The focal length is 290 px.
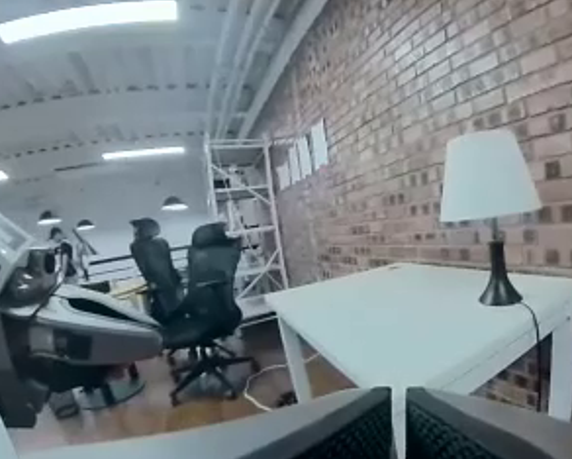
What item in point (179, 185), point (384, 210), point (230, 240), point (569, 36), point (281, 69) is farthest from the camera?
point (179, 185)

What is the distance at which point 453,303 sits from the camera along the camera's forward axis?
1.908 feet

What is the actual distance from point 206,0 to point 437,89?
94.67 inches

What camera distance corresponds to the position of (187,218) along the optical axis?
5.593 meters

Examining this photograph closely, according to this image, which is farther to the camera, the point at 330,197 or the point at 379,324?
the point at 330,197

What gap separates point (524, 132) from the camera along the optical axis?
1.986ft

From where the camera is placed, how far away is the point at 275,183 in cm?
311.6

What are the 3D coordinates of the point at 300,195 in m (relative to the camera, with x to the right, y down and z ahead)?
(0.111, -0.273, 2.409)

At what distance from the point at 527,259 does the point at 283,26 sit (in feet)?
9.067

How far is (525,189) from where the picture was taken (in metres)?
0.417

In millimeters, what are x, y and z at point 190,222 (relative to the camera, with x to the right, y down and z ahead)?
(-1714, -128, 5618)

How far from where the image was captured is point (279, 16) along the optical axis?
99.76 inches

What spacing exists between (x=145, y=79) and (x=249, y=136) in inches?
59.08

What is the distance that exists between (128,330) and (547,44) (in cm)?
98.0

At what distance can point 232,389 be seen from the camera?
1.833 m

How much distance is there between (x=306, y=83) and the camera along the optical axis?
2057 millimetres

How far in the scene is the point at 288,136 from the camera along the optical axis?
99.15 inches

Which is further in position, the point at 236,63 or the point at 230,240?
the point at 236,63

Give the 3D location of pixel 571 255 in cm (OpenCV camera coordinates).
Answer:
(69.3, 6.0, 50.5)

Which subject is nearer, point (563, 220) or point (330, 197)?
point (563, 220)

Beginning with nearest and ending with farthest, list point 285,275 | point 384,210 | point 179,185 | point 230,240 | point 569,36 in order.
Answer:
point 569,36 < point 384,210 < point 230,240 < point 285,275 < point 179,185

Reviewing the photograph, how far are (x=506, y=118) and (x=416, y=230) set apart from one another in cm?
57.1

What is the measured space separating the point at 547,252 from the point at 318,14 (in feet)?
6.577
